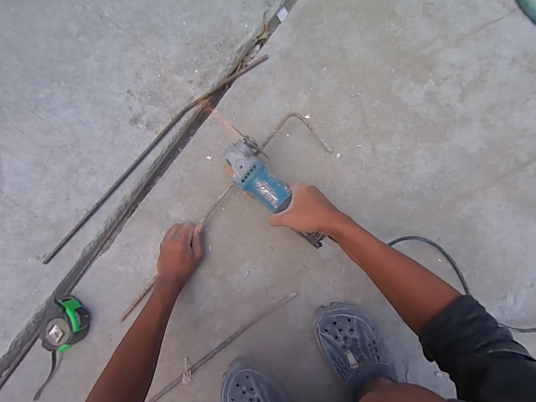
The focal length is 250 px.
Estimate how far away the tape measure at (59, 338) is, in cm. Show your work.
Edge pixels: (81, 302), (33, 399)
Physical span ≈ 22.8 cm
Apparent span = sqrt((81 - 33)^2 + (399 - 302)^2) = 108 px
Depth = focal length * physical span / apparent span = 250 * 22.8 / 108 = 52.8 cm
